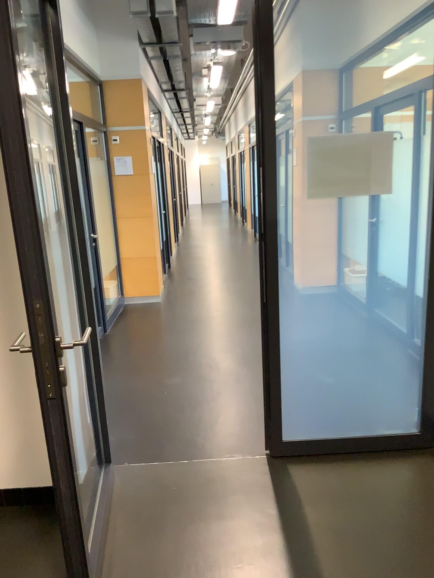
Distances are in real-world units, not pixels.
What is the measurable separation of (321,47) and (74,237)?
1.44m

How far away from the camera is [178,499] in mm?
2365

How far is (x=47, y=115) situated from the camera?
2.14m

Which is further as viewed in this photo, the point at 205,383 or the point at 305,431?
the point at 205,383

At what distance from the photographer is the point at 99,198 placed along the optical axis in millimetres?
4875

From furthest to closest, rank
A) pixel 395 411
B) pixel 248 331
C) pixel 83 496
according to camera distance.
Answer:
pixel 248 331 → pixel 395 411 → pixel 83 496

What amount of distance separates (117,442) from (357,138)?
2142 millimetres

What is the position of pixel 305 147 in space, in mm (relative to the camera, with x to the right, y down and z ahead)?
(430, -656, 2320)

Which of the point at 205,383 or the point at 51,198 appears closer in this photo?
the point at 51,198

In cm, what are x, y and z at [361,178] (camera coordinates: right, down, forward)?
(71, -51, 235)

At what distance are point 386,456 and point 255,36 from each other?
225 centimetres

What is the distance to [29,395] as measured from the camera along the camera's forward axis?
232 centimetres

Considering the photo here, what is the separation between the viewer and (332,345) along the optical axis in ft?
8.36

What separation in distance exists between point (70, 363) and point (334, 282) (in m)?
1.39

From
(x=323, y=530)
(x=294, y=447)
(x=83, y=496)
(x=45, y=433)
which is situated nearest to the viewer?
(x=45, y=433)

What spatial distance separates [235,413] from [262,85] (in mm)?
2014

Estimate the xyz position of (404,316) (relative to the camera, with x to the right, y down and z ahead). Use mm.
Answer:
(986, 175, 2514)

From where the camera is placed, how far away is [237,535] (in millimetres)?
2111

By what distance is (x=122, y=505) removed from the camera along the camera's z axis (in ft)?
7.62

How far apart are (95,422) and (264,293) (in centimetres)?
112

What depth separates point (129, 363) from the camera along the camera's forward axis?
4.11 metres

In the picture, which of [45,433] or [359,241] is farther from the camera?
[359,241]

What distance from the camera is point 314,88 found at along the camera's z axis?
2.26m
